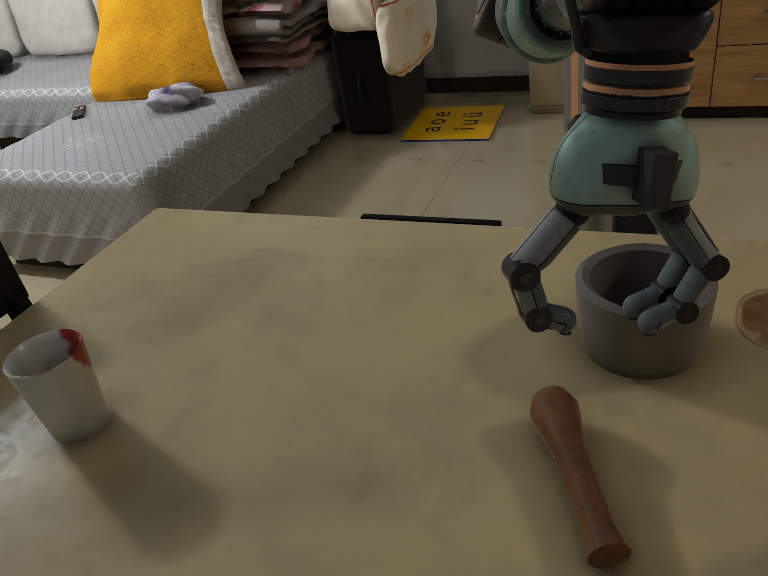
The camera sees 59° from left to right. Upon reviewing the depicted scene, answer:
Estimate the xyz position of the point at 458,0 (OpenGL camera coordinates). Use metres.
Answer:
(0.373, 1.438, -3.400)

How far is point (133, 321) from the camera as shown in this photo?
81.7 cm

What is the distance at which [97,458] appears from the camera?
2.067 ft

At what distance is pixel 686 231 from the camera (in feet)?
1.365

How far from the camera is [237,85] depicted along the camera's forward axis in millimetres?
2805

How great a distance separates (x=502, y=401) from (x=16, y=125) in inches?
147.89

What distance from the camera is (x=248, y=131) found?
2.667 m

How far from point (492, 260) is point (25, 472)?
21.09 inches

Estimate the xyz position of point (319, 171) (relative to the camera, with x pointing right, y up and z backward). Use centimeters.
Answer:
(-28.9, 52.3, -305.0)

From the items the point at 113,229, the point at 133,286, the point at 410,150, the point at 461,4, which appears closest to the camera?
the point at 133,286

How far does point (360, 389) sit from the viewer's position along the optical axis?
65.5cm

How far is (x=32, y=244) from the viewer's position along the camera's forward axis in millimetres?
2525

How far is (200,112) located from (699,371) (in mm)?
2371

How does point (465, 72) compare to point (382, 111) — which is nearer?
point (382, 111)

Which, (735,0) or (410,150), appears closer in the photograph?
(735,0)

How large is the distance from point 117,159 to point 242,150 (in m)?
0.491

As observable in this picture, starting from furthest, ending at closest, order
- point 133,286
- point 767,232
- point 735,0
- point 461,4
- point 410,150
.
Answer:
point 461,4, point 410,150, point 735,0, point 767,232, point 133,286

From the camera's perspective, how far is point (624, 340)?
58.6 centimetres

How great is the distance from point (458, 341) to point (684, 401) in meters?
0.217

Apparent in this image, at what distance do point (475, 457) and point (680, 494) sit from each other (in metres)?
0.156

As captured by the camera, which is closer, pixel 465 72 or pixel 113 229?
pixel 113 229

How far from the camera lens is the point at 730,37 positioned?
2.652 metres

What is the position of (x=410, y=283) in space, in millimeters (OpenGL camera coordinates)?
(31, 5, -796)
